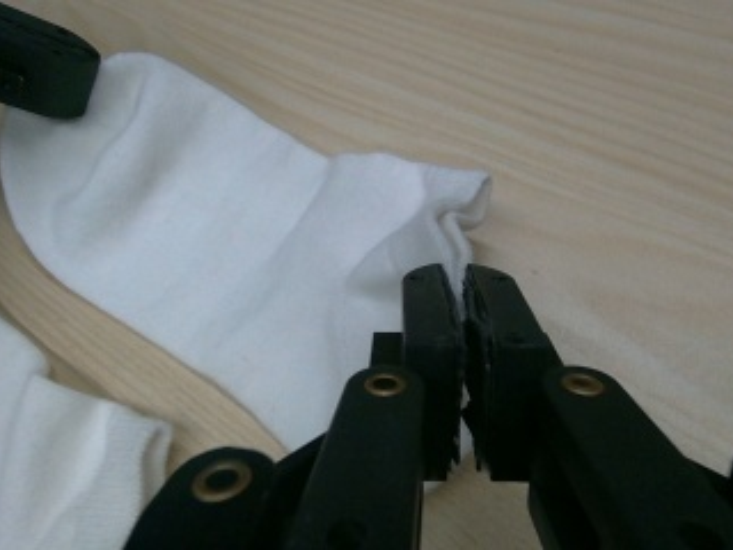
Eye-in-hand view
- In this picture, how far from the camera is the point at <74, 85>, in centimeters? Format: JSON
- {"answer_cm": 17}
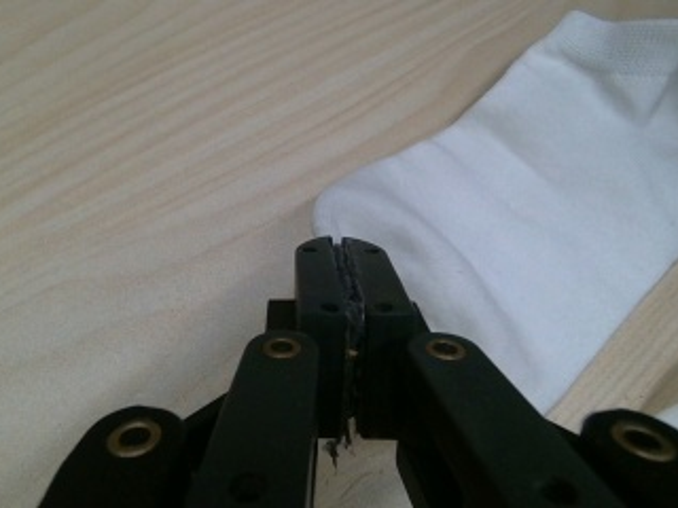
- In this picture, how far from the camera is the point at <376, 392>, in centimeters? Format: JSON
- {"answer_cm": 8}
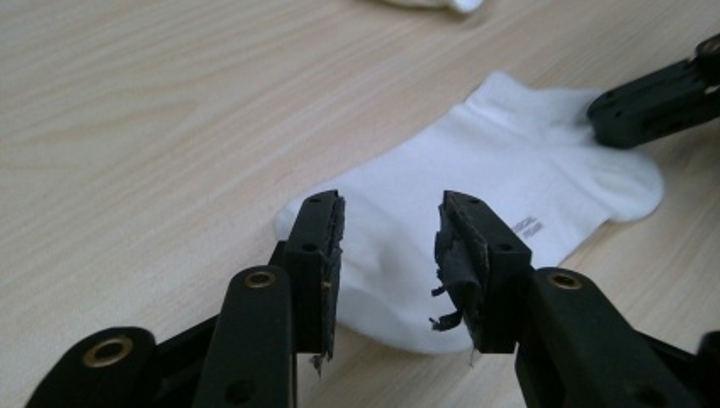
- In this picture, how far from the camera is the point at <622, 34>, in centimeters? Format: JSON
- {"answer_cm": 23}
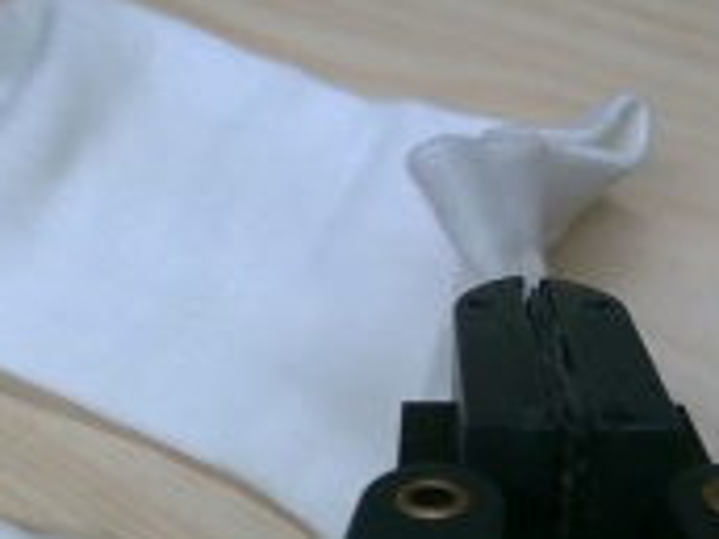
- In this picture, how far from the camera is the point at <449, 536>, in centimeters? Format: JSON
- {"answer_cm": 6}
